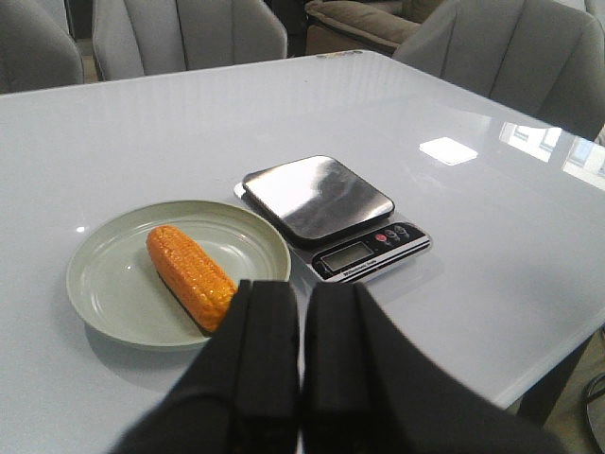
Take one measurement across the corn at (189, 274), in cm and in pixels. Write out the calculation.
Real span ≈ 4.3 cm
Opposite edges: (171, 290), (210, 257)
Span in pixels = √((210 - 171)² + (290 - 257)²) = 51 px
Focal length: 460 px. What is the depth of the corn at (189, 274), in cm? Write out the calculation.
Distance = focal length · real span / span in pixels = 460 · 4.3 / 51 = 38.8 cm
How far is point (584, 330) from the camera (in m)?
0.449
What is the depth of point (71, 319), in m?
0.398
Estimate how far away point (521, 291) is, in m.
0.484
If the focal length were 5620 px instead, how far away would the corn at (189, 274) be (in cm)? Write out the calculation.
Distance = focal length · real span / span in pixels = 5620 · 4.3 / 51 = 473.8 cm
